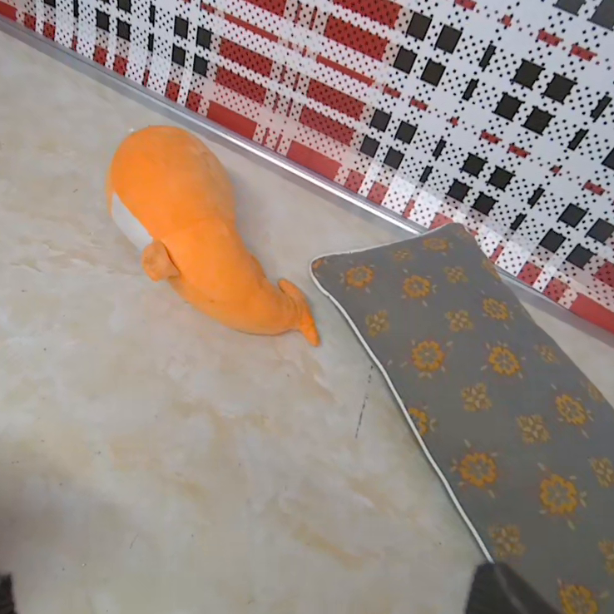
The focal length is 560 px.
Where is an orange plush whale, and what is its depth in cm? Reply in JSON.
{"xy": [172, 198], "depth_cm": 45.0}
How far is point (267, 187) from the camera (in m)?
0.612
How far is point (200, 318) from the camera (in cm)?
48.1
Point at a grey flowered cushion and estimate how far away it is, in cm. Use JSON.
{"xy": [560, 489], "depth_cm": 37.9}
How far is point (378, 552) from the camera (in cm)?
38.5
